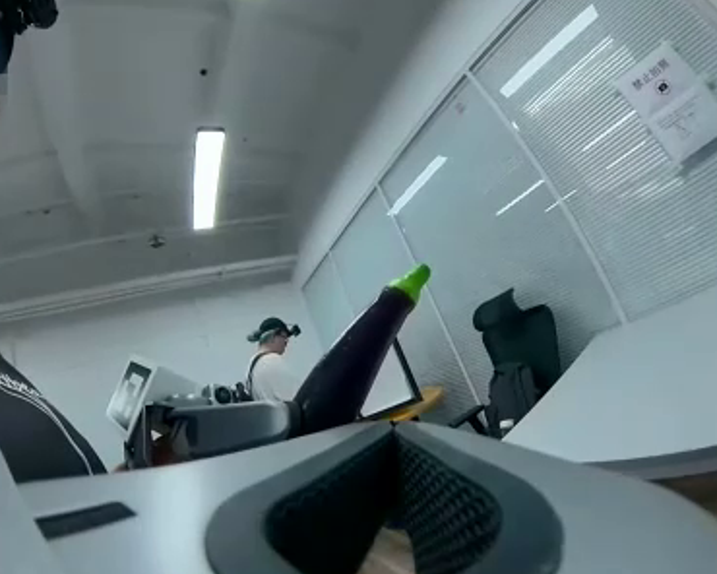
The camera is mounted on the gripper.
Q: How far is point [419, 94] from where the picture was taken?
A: 187.0 centimeters
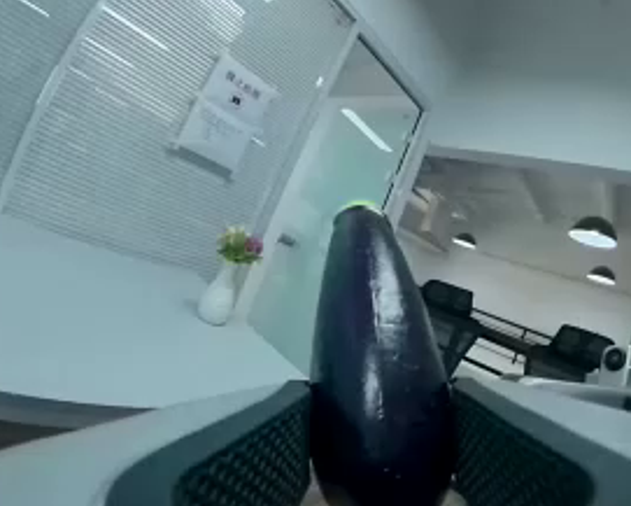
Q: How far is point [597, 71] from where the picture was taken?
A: 169.2 centimeters
